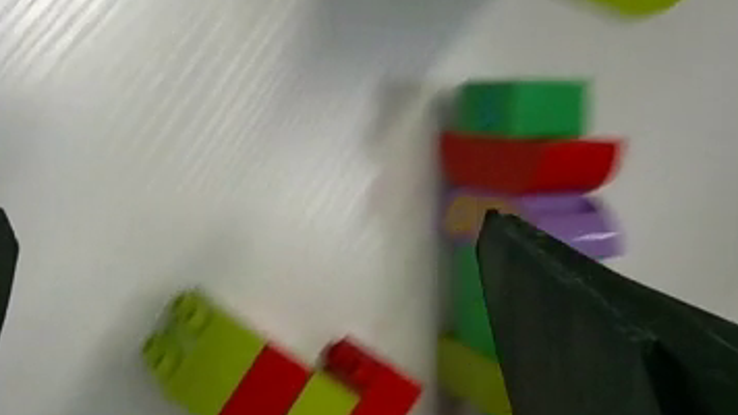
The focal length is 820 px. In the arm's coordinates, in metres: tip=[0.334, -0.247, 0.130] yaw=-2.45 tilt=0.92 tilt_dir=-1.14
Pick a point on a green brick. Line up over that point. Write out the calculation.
Green brick: pixel (527, 108)
Where the gripper would land: (139, 191)
Offset right in the picture: about 0.121 m
Offset up in the picture: about 0.025 m
Picture right, in the arm's axes = (cos(yaw), sin(yaw)) = (cos(-2.45), sin(-2.45)) = (-0.770, -0.638)
Picture up, in the arm's axes = (-sin(yaw), cos(yaw)) = (0.638, -0.770)
Move = offset right * picture right + offset up * picture up = 0.121 * (-0.770, -0.638) + 0.025 * (0.638, -0.770) = (-0.077, -0.096) m
New position = tip + move = (0.334, -0.247) + (-0.077, -0.096) = (0.257, -0.343) m
Distance to move = sqrt((-0.077)^2 + (-0.096)^2) = 0.123 m
Lined up before moving (within 0.02 m)? 0.123 >= 0.02, so no
